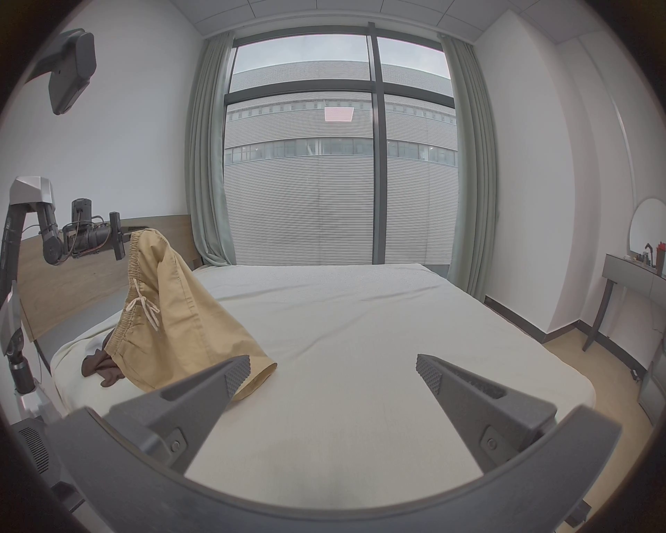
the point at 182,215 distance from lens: 46.2 in
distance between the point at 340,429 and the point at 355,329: 14.0 in
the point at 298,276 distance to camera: 46.3 in
